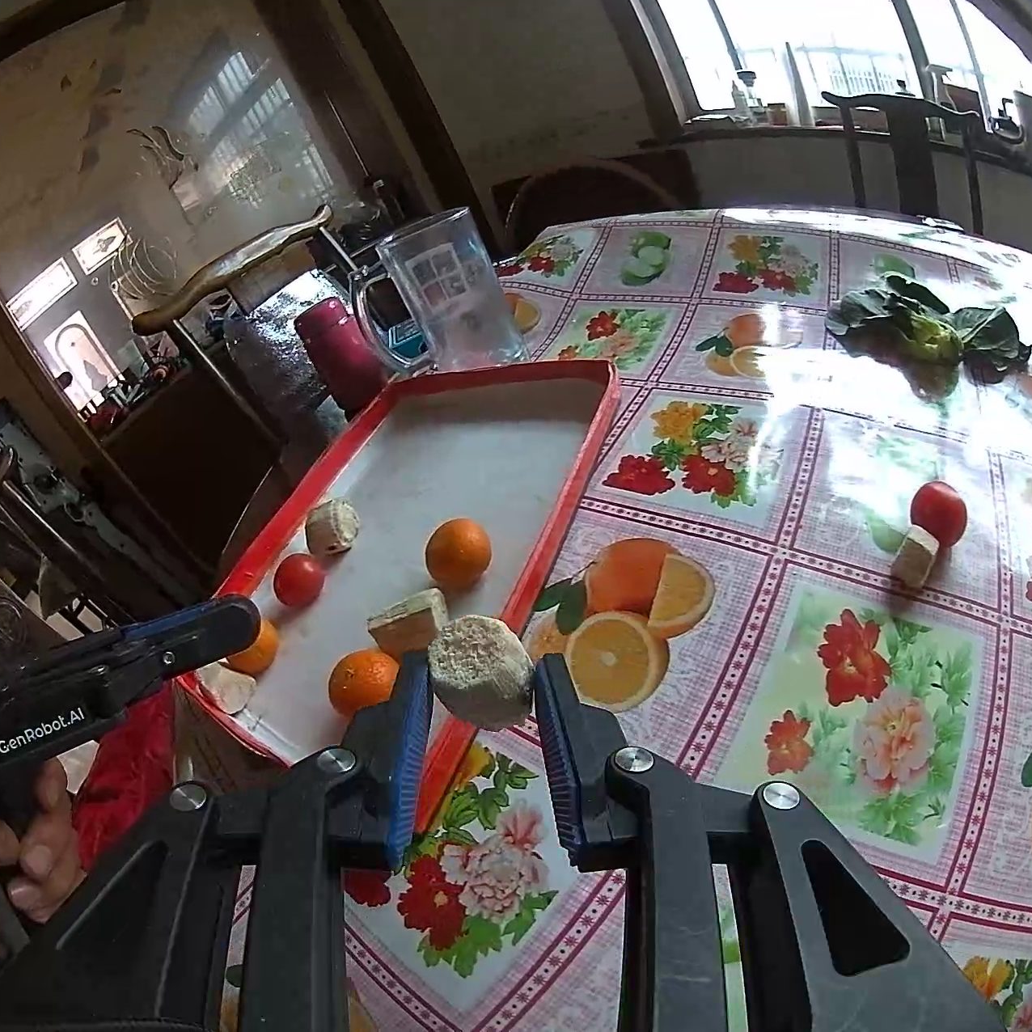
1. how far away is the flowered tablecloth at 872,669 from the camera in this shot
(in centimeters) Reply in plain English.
From the viewpoint of this photo, the flowered tablecloth at 872,669 is 15 centimeters away.
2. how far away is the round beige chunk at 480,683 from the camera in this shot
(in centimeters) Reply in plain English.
From the viewpoint of this photo, the round beige chunk at 480,683 is 11 centimeters away.
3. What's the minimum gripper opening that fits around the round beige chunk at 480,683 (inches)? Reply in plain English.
The real-world width of the round beige chunk at 480,683 is close to 1 inch.
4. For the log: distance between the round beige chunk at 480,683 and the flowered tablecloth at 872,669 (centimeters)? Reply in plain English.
The estimated distance from the flowered tablecloth at 872,669 to the round beige chunk at 480,683 is 16 centimeters.
